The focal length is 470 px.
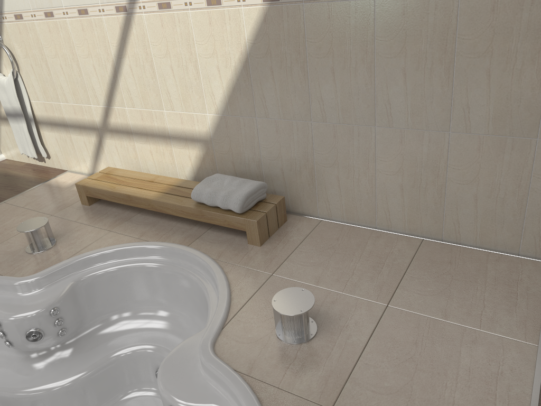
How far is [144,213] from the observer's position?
2627 mm

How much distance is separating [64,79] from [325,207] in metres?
1.85

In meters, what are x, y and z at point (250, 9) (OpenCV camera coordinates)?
(-0.09, -0.85, 2.05)

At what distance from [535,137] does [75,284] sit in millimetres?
2034

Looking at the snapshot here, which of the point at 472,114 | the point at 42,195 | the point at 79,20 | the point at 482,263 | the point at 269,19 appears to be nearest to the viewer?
the point at 472,114

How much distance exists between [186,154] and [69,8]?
3.41 ft

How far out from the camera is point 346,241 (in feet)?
7.04

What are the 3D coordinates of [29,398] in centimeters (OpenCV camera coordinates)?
(-107, 87, 208)

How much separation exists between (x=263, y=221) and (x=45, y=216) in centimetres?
139

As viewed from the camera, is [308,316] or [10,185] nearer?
[308,316]

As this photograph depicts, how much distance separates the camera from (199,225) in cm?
243

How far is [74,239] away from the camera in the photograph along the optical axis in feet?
8.01

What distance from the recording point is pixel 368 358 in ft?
4.99

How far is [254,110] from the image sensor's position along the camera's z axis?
228 centimetres

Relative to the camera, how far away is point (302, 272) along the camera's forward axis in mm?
1973

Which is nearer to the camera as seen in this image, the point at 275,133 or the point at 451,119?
the point at 451,119

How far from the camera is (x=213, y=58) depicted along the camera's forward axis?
2266 millimetres

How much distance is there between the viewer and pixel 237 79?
225cm

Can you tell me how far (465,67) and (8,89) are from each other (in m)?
2.89

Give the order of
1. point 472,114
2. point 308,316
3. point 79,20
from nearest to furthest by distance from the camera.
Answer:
point 308,316 < point 472,114 < point 79,20

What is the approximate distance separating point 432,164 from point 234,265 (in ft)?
3.11

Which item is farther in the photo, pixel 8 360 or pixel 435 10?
pixel 8 360

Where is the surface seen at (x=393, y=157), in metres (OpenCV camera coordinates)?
(0.53, -0.20, 2.01)
